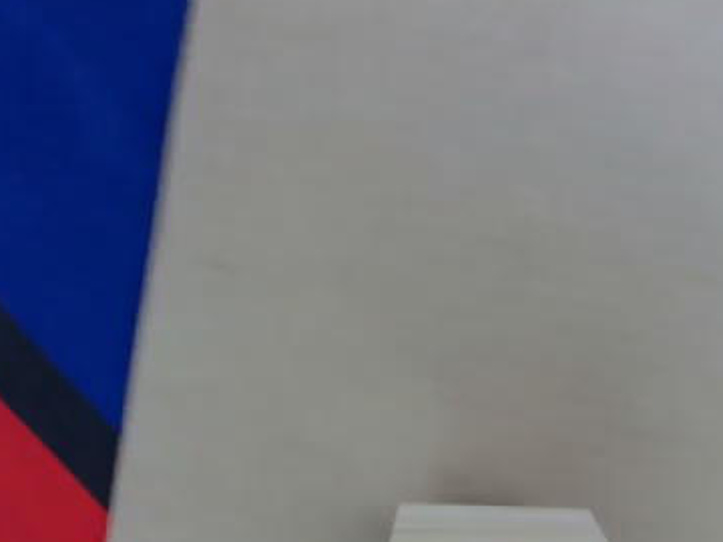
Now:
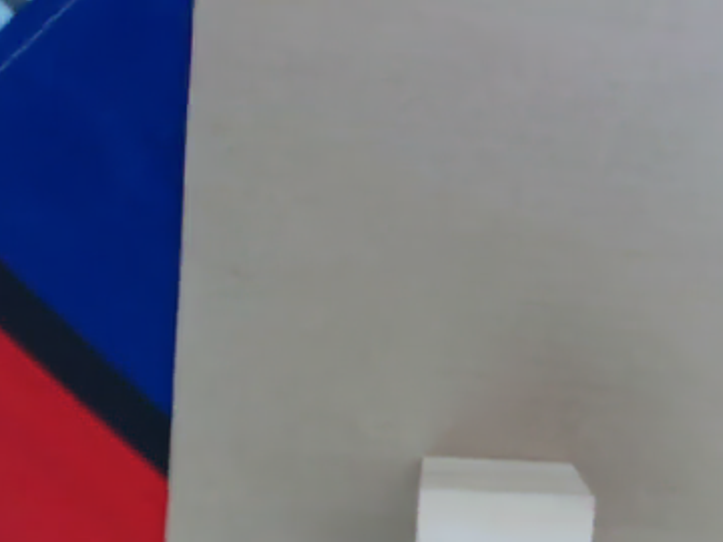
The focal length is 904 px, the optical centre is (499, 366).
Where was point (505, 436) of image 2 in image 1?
[524, 484]
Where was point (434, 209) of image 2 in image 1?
[460, 210]
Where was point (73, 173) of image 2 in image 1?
[34, 137]
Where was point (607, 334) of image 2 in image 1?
[653, 371]
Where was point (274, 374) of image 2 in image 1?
[255, 392]
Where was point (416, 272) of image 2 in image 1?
[433, 282]
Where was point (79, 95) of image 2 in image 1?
[50, 46]
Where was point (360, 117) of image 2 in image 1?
[380, 96]
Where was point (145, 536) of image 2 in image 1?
out of view
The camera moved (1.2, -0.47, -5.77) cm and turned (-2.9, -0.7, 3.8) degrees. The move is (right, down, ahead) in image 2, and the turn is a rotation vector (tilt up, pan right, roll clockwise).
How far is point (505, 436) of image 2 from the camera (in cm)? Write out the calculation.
Match in image 1: (524, 484)
Lens distortion: small
Corrected for the turn = (524, 484) rotated by (2.9, 0.7, -3.8) degrees = (541, 436)
Shift in x = 541 − 505 = 36 px
Pixels from centre = 541 − 499 = 42 px
Depth = (focal length × move right − pixels from centre × move ahead) ÷ shift = (904 × 1.2 − 42 × (-5.77)) ÷ 36 = (1084.8 − (-242.34)) ÷ 36 = 1327.14 ÷ 36 = 36.9 cm
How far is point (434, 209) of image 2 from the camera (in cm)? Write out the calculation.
Match in image 1: (460, 210)
Lens distortion: small
Corrected for the turn = (460, 210) rotated by (2.9, 0.7, -3.8) degrees = (459, 165)
Shift in y = 165 − 209 = -44 px
Pixels from centre = 165 − 366 = -201 px
Depth = (focal length × move down − pixels from centre × move ahead) ÷ shift = (904 × (-0.47) − (-201) × (-5.77)) ÷ (-44) = (-424.88 − 1159.77) ÷ (-44) = -1584.65 ÷ (-44) = 36.0 cm
